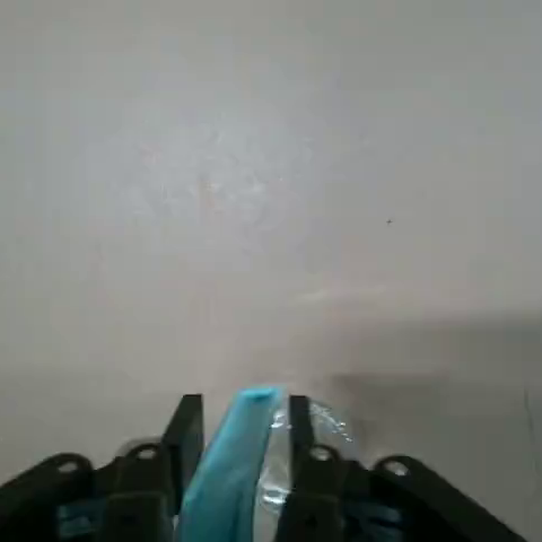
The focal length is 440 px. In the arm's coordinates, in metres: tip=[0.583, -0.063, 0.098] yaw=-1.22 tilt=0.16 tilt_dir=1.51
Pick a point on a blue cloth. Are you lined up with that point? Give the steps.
Blue cloth: at (217, 508)
Spot straight below the gripper: (248, 418)
Gap right in the picture ≈ -0.002 m
Gap up in the picture ≈ -0.015 m
Picture right, in the arm's axes = (cos(yaw), sin(yaw)) = (cos(-1.22), sin(-1.22)) = (0.344, -0.939)
Picture up, in the arm's axes = (-sin(yaw), cos(yaw)) = (0.939, 0.344)
Move = gap right * picture right + gap up * picture up = -0.002 * (0.344, -0.939) + (-0.015) * (0.939, 0.344) = (-0.015, -0.003) m
Target = tip + move = (0.583, -0.063) + (-0.015, -0.003) = (0.568, -0.066) m
Distance to move = sqrt((-0.015)^2 + (-0.003)^2) = 0.015 m
Lined up (within 0.02 m)? 0.015 < 0.02, so yes
